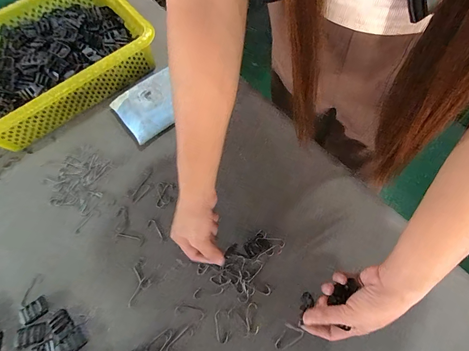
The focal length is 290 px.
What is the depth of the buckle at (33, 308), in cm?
42.1
